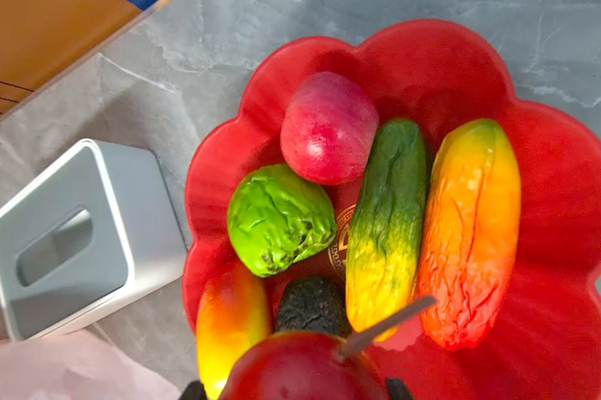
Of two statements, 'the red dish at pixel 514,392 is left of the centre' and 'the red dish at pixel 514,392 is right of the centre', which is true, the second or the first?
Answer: the second
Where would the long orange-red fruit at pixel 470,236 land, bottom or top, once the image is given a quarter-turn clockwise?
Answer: bottom
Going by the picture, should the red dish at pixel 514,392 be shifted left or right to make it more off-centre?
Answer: right
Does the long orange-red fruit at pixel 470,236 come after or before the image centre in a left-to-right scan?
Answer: after
